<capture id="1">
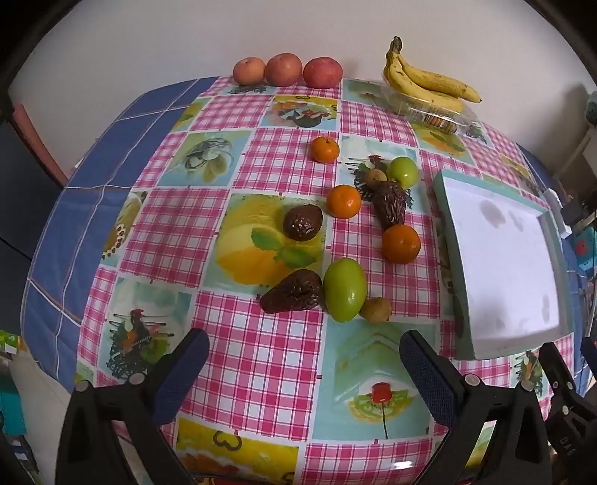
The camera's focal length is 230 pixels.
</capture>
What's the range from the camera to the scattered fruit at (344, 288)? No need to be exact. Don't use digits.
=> Eighteen centimetres.
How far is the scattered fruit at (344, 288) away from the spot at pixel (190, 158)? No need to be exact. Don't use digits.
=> Twenty-seven centimetres.
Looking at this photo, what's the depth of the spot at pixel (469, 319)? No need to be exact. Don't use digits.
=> Seventeen centimetres.
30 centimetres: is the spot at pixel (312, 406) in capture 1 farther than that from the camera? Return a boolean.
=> False
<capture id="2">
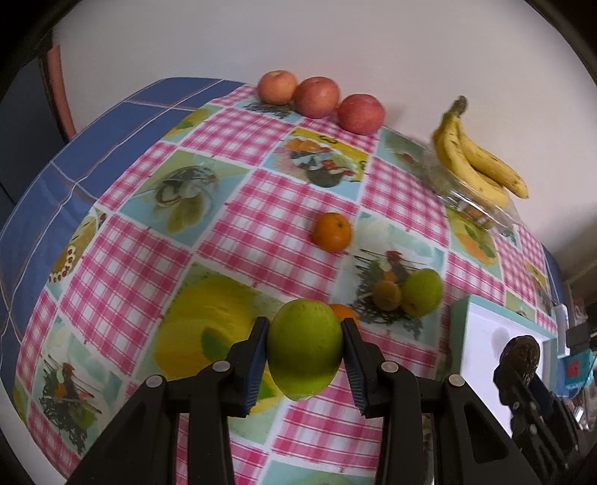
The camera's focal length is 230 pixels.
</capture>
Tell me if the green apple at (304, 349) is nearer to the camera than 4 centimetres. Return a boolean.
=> False
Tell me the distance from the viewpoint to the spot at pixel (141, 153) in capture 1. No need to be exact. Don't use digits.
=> Twenty-nine centimetres.
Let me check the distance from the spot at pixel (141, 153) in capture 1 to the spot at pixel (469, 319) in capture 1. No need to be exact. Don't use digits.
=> Fifty-one centimetres.
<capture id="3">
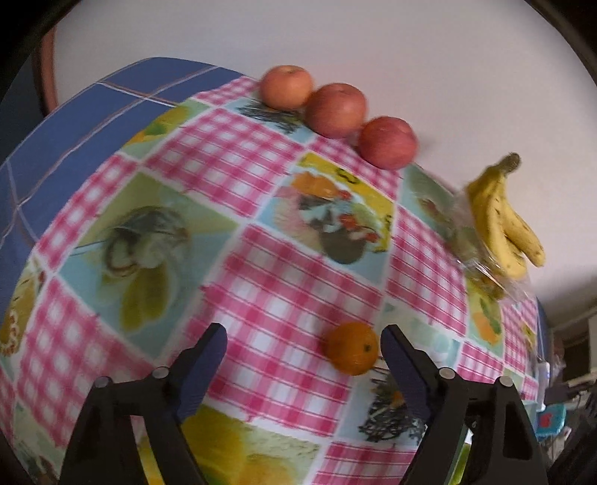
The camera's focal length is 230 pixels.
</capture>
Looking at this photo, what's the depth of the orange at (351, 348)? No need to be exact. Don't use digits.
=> Thirteen centimetres.
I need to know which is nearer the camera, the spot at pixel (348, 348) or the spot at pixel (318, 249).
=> The spot at pixel (348, 348).
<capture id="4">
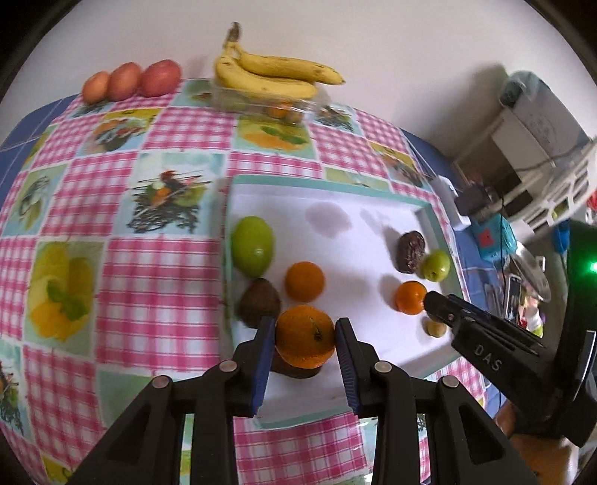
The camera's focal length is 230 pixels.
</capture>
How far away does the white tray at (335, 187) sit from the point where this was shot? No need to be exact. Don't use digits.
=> Twenty-six centimetres.
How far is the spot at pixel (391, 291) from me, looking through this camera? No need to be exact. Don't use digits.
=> Twenty-five centimetres.
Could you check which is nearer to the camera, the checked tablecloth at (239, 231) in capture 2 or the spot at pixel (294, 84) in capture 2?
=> The checked tablecloth at (239, 231) in capture 2.
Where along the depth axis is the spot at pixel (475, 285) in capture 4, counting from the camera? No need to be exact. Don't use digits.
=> Thirty-three centimetres.
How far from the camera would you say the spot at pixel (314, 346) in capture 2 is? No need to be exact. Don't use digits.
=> Nine centimetres.
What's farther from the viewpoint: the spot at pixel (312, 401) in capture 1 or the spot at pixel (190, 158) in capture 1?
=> The spot at pixel (190, 158) in capture 1.
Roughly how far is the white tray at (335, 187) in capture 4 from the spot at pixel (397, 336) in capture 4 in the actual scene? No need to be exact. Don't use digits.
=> Nineteen centimetres.
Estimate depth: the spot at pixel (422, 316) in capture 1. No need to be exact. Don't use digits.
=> Twenty centimetres.
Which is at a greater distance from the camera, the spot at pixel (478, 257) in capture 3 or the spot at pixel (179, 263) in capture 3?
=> The spot at pixel (478, 257) in capture 3.
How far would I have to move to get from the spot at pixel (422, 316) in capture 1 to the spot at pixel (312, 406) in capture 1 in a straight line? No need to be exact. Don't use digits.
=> Thirteen centimetres.
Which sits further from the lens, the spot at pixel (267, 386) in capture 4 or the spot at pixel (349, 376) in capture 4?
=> The spot at pixel (267, 386) in capture 4.
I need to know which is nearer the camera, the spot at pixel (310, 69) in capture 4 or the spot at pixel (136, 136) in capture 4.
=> The spot at pixel (136, 136) in capture 4.
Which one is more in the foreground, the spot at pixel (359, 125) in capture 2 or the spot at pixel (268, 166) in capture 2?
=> The spot at pixel (268, 166) in capture 2.
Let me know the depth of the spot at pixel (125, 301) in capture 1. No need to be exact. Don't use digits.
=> Twenty centimetres.
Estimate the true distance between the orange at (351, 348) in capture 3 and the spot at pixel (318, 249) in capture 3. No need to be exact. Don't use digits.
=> Eight centimetres.
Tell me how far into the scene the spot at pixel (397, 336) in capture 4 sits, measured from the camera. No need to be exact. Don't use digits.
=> Twenty-three centimetres.
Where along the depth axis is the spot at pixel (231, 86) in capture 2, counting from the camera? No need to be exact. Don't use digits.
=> Thirty-five centimetres.
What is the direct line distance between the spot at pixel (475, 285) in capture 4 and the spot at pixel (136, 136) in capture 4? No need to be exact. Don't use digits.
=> Fifty-nine centimetres.
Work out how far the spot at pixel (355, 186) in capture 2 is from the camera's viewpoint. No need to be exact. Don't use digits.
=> Twenty-five centimetres.
